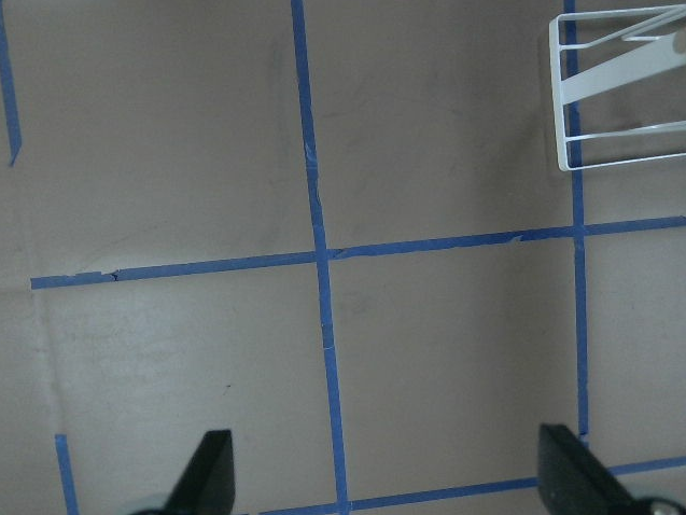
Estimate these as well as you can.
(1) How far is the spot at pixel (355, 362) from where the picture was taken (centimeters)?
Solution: 46.2cm.
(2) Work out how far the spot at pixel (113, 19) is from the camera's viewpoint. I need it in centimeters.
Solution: 41.3cm.
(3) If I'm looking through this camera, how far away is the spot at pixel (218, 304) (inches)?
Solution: 17.6in.
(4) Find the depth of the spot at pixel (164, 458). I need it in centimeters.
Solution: 46.0cm.
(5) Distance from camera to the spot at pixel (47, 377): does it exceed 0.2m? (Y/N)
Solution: Y.
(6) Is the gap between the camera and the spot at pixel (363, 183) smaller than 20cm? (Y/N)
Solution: N.
